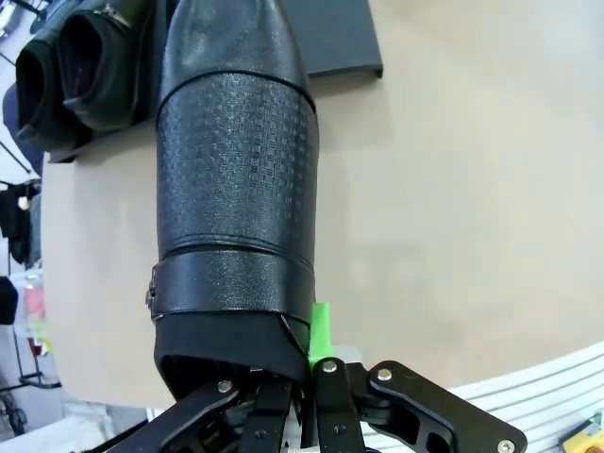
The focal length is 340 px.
distance between the outer shoe at (38, 90) and the inner shoe at (99, 66) = 102 millimetres.
camera range to the outer shoe at (38, 90) = 280 millimetres.
the inner shoe at (99, 66) z distance from camera = 266 millimetres.
the surface at (99, 248) z-depth = 413 millimetres.
closer one (the surface at (271, 152), the surface at (142, 202)) = The surface at (271, 152).
more remote of the surface at (13, 174) and the surface at (141, 436) = The surface at (13, 174).
